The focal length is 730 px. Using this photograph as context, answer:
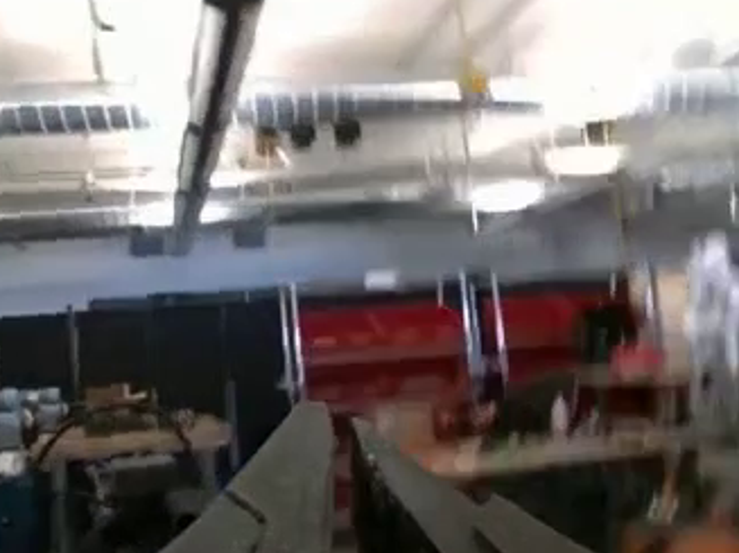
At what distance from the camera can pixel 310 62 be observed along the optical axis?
3.918 meters

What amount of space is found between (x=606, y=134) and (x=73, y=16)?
3.286 meters

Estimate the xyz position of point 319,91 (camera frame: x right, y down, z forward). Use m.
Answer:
(-0.286, -0.999, 3.978)

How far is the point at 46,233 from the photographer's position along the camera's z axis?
14.523 ft

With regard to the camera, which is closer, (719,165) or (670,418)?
(670,418)

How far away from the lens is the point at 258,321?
4.176 metres

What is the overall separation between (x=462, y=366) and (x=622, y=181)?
162.7 cm

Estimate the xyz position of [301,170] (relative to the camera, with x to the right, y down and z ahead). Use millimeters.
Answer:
(-441, -659, 4561)

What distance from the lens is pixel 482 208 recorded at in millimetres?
4771

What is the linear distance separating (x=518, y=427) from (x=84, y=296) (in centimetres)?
271.9

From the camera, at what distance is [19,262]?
440.7 cm

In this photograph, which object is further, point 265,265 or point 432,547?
point 265,265

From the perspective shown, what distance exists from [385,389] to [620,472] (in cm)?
126.8

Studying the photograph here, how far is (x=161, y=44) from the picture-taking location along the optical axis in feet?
11.251

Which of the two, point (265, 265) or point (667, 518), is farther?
point (265, 265)

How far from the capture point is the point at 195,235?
4546 millimetres

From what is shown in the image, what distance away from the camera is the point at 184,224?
14.920 ft

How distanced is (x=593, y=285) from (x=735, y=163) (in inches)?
44.64

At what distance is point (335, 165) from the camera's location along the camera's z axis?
4613 millimetres

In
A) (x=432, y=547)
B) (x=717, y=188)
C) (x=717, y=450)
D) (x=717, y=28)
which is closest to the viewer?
(x=432, y=547)

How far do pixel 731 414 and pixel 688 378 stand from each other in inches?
9.25

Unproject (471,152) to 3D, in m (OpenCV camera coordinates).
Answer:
(0.610, -0.777, 4.758)

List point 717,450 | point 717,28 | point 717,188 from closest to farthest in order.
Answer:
point 717,450 → point 717,28 → point 717,188
